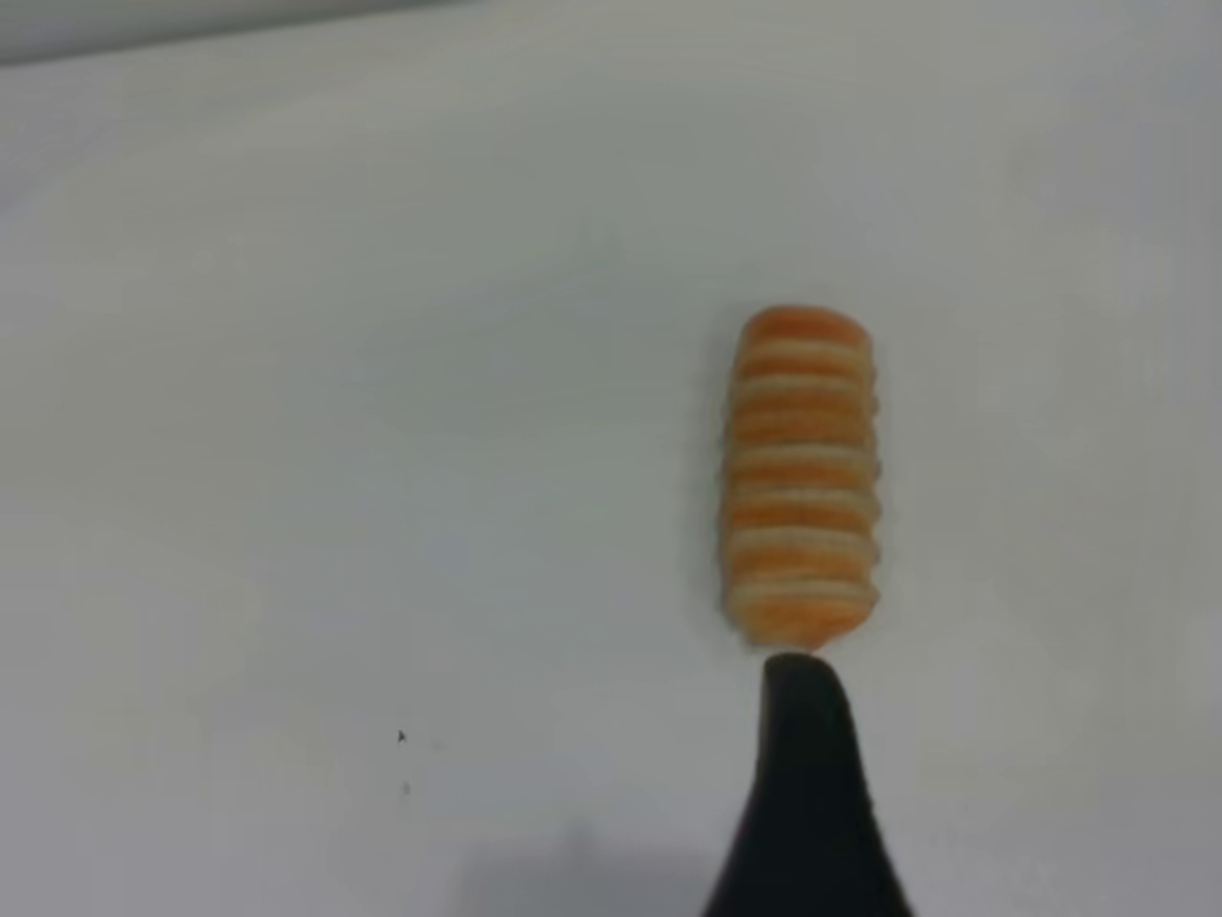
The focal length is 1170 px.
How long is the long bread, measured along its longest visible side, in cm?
14.8
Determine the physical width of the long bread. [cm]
6.4
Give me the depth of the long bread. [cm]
47.2
